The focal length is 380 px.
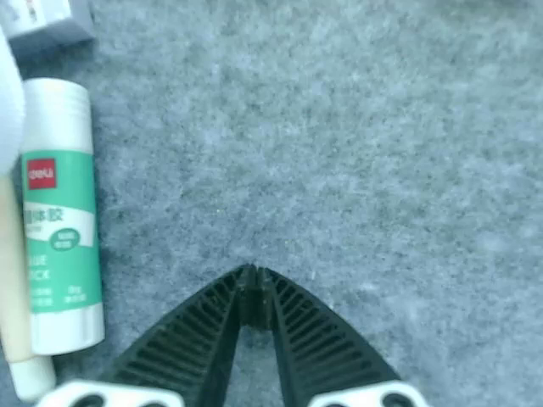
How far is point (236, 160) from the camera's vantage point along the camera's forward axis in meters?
0.13

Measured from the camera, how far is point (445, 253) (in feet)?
0.40

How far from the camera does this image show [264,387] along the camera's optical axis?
0.405 ft

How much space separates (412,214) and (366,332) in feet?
0.13

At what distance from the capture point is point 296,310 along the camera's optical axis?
101 millimetres

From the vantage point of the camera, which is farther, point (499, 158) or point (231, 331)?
point (499, 158)

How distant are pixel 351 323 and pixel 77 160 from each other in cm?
9.9

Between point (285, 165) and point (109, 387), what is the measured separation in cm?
7.9

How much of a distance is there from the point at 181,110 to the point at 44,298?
71 millimetres

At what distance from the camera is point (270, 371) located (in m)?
0.12

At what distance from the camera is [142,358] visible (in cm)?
8.6

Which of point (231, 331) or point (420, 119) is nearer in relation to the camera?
point (231, 331)

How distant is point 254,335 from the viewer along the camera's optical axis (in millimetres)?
124

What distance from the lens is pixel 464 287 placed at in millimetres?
122

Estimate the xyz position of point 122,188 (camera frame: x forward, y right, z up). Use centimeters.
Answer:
(12.8, -5.3, 0.5)

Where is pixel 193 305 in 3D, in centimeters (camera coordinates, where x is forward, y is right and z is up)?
(10.2, -2.3, -2.7)

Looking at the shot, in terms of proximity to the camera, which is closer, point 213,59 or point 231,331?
point 231,331

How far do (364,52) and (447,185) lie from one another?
0.168 ft

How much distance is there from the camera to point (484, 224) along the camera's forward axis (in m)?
0.12

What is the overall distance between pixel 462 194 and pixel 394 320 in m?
0.05

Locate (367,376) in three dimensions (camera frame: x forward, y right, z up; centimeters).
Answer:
(8.0, 1.8, -3.6)
